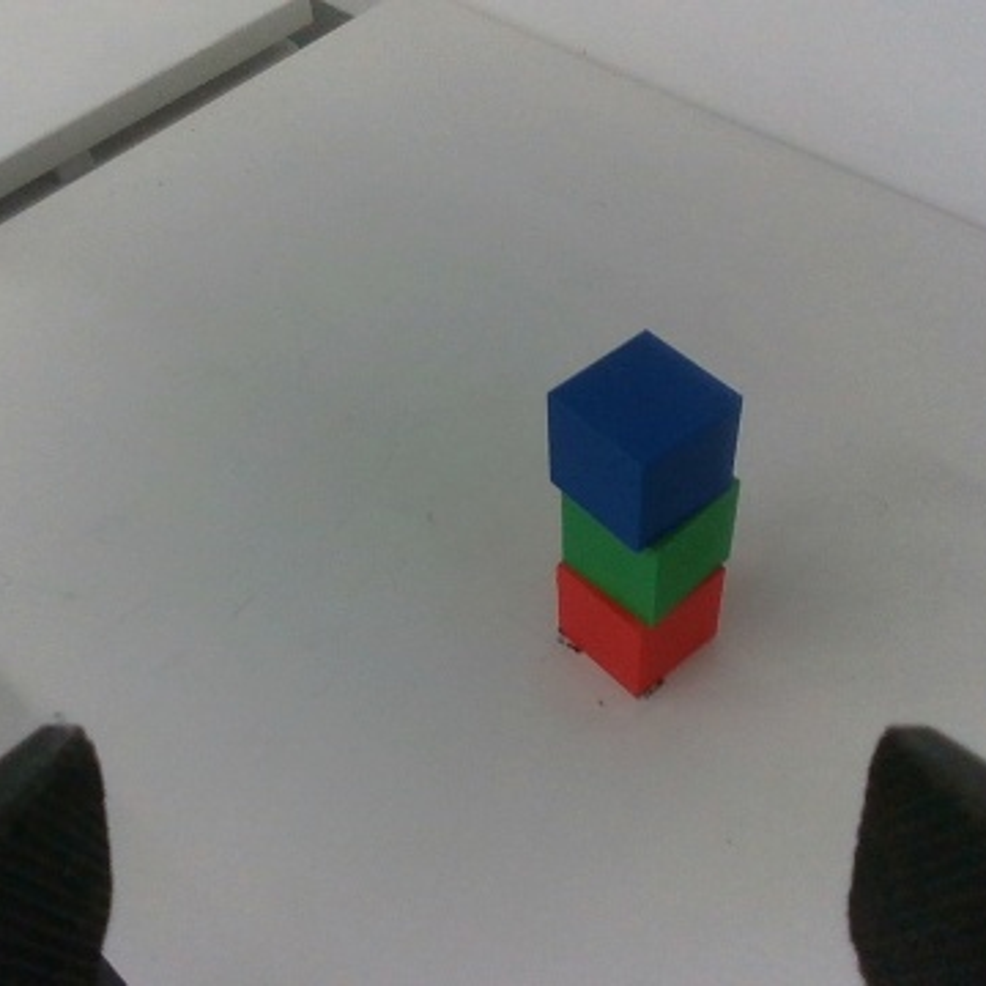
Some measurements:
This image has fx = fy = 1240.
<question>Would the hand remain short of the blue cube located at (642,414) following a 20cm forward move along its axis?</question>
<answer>yes</answer>
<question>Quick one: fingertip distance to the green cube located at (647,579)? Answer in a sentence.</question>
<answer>The gap from the gripper tips to the green cube located at (647,579) is around 35.8cm.</answer>
